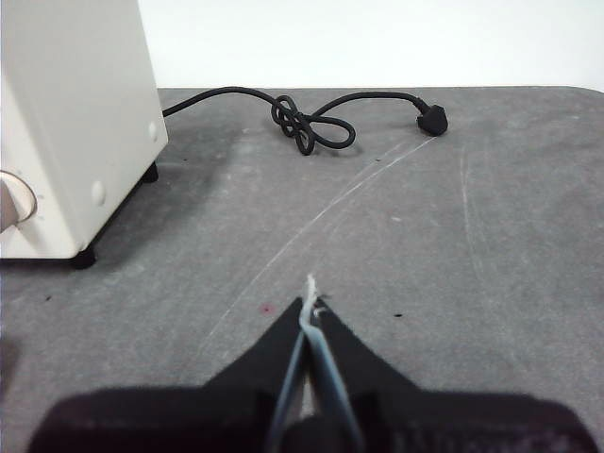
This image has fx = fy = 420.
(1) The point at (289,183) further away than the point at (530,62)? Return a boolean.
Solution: False
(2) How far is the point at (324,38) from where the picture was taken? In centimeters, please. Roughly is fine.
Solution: ~68 centimeters.
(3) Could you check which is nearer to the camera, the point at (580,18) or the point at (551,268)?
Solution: The point at (551,268).
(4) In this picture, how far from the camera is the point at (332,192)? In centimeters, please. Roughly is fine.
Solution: ~43 centimeters.
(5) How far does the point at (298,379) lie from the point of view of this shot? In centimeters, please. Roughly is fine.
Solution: ~11 centimeters.
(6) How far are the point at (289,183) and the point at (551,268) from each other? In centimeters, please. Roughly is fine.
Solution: ~25 centimeters.
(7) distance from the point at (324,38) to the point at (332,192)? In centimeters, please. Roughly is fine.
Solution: ~36 centimeters.
